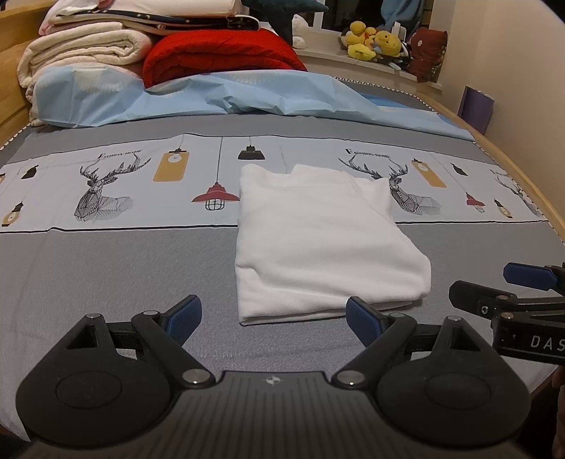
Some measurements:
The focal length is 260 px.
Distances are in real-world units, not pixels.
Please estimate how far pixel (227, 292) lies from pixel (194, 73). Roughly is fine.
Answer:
74 centimeters
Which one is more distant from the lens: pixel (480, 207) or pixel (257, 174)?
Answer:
pixel (480, 207)
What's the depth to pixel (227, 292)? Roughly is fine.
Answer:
31 centimeters
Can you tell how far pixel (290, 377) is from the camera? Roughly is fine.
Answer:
6 centimeters
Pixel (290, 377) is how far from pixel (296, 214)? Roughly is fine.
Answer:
29 centimeters
